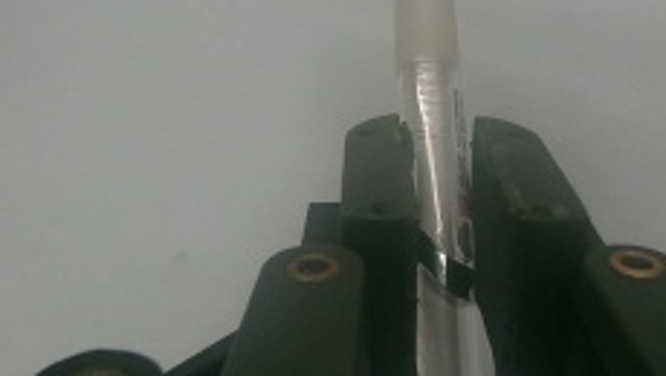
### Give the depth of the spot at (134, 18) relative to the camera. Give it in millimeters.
198 mm

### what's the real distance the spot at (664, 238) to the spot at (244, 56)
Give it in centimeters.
12.2 cm

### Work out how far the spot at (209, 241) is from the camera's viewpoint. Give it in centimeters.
15.8 cm

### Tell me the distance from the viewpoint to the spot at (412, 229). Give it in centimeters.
8.3 cm

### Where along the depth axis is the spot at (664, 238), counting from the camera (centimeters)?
13.9 cm

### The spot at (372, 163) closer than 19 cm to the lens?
Yes

